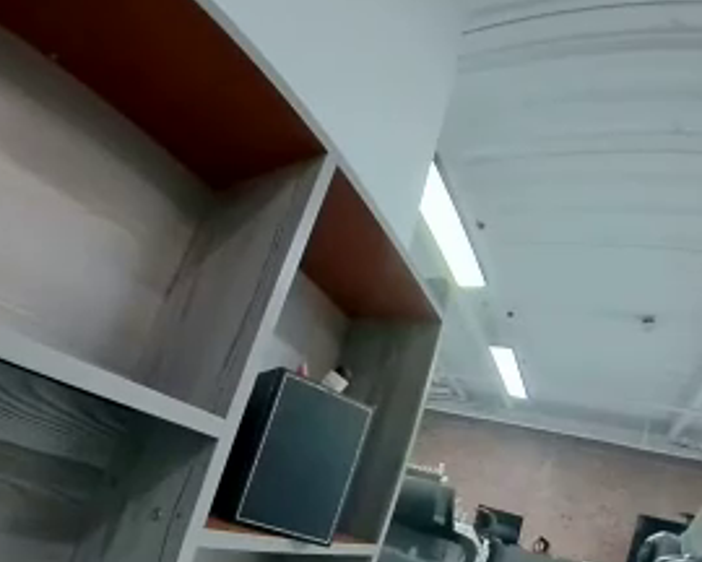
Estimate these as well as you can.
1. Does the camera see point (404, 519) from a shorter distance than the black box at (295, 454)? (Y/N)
N
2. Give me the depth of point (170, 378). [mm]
Around 250mm
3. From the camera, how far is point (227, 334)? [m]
Around 0.242m
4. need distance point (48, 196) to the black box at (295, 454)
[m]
Around 0.260m
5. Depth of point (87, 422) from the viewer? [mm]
Around 230mm
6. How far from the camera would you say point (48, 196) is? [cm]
Around 24.4cm
